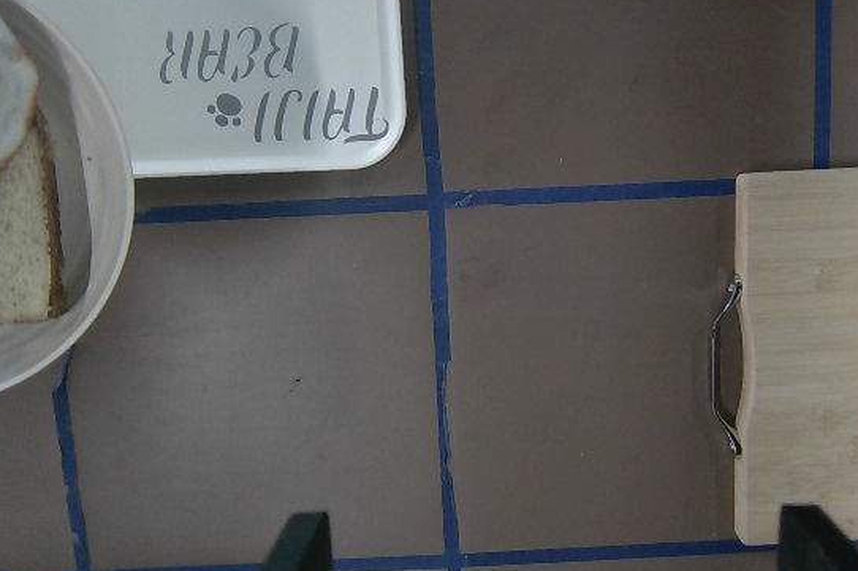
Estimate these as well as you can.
Teleop check — nudging the hand 300 millimetres forward, would it still be short of the slice seen at (22, 204)? (yes/no)
No

Tell me which way, left or right, the TCP should go for the slice seen at (22, 204).
Left!

Homework: in the wrist camera image, how far above or below the gripper axis is the slice seen at (22, 204)?
Estimate: 67 millimetres up.

